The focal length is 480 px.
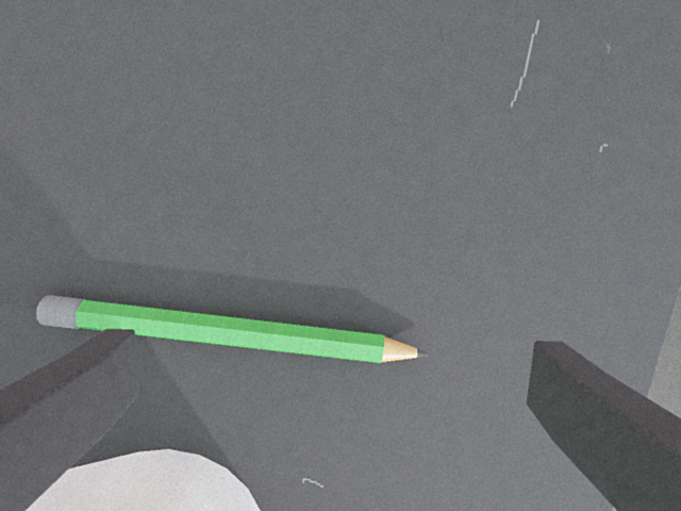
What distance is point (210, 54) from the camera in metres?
0.162

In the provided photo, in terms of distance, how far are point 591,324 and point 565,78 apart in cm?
9.1

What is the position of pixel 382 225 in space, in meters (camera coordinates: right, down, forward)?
(0.015, -0.011, 0.174)

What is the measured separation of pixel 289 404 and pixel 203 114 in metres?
0.114

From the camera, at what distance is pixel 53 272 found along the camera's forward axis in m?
0.178

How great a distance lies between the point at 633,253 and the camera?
0.177 meters

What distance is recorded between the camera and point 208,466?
191mm

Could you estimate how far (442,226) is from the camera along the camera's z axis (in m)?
0.175

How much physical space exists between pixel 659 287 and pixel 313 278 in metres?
0.130

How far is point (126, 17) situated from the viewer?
0.524 ft

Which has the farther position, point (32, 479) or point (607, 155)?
point (607, 155)

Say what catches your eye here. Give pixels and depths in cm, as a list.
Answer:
- pencil (221, 330): 17.2 cm

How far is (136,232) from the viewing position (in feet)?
0.574

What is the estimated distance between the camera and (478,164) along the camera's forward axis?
0.170 metres

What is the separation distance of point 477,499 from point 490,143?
14.4cm

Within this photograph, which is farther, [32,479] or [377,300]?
[377,300]

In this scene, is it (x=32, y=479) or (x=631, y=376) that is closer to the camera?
(x=32, y=479)

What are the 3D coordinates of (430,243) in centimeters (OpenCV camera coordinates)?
(3.3, -0.5, 17.6)
